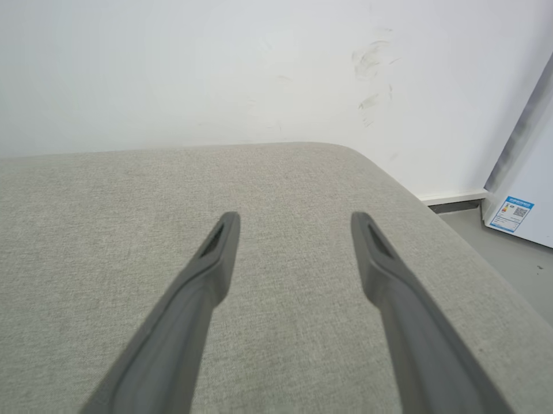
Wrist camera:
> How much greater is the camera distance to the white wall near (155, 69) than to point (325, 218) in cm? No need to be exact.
21 centimetres
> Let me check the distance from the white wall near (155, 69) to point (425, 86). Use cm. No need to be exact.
57 centimetres
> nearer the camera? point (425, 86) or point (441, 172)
point (425, 86)
